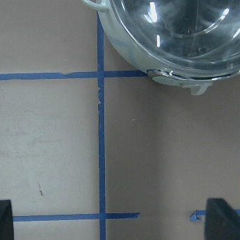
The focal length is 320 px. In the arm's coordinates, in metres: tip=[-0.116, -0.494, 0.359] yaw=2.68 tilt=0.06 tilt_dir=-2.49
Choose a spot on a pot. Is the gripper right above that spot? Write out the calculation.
Pot: at (134, 59)
Spot straight below the gripper: (91, 121)
Gap right in the picture ~ 0.056 m
Gap up in the picture ~ 0.089 m
Picture right, in the arm's axes = (cos(yaw), sin(yaw)) = (cos(2.68), sin(2.68)) = (-0.895, 0.445)
Picture up, in the arm's axes = (-sin(yaw), cos(yaw)) = (-0.445, -0.895)
Move = gap right * picture right + gap up * picture up = 0.056 * (-0.895, 0.445) + 0.089 * (-0.445, -0.895) = (-0.090, -0.055) m
Target = tip + move = (-0.116, -0.494) + (-0.090, -0.055) = (-0.206, -0.549) m
Length of the move = sqrt((-0.090)**2 + (-0.055)**2) = 0.105 m
Lined up (within 0.02 m)? 0.105 >= 0.02, so no
